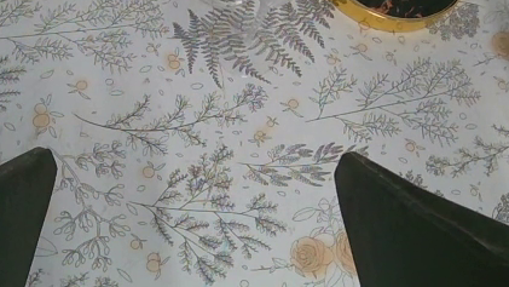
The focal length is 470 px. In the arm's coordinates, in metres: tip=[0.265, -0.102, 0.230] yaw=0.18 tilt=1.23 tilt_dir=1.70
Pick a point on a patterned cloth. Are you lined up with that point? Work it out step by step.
Patterned cloth: at (194, 264)
Going straight down, the gripper lands at: (154, 225)
Error right in the picture ≈ 0.030 m
Error up in the picture ≈ -0.028 m
Picture right, in the arm's axes = (cos(yaw), sin(yaw)) = (cos(0.18), sin(0.18)) = (0.984, 0.179)
Picture up, in the arm's axes = (-sin(yaw), cos(yaw)) = (-0.179, 0.984)
Move = error right × picture right + error up × picture up = 0.030 × (0.984, 0.179) + (-0.028) × (-0.179, 0.984) = (0.035, -0.022) m
New position = tip + move = (0.265, -0.102) + (0.035, -0.022) = (0.300, -0.124) m
Distance to move = √(0.035² + (-0.022)²) = 0.041 m
Lined up (within 0.02 m)? 0.041 ≥ 0.02, so no
